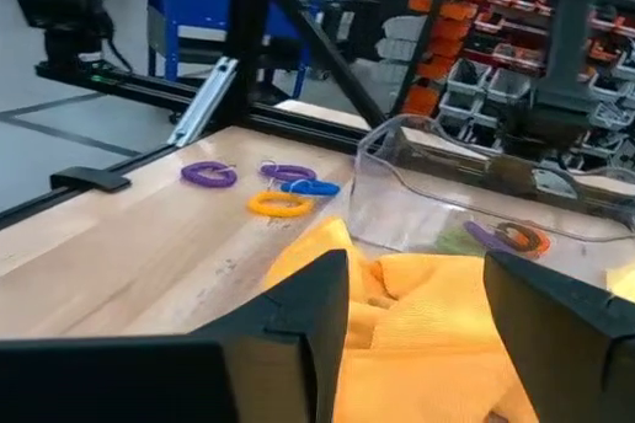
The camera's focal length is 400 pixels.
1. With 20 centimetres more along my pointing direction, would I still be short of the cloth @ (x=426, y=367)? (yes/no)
No
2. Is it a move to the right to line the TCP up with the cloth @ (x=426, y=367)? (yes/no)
Yes
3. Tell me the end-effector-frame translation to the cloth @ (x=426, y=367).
2.4 centimetres right, then 12.9 centimetres down, then 10.1 centimetres forward
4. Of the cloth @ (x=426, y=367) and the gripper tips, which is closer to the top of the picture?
The gripper tips
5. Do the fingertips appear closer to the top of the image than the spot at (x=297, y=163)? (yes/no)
No
